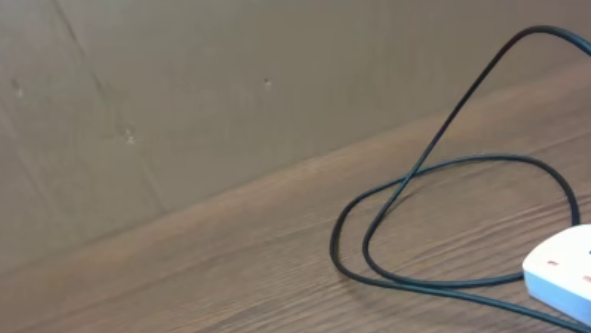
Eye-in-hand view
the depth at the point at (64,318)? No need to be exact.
50 cm
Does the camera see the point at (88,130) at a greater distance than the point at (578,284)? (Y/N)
Y
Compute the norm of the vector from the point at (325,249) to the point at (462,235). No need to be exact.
12 cm
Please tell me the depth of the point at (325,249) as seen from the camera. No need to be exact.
45 cm
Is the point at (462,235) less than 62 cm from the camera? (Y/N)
Y
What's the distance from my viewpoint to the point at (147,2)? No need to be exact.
56 cm
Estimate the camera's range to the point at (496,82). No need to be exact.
63 cm
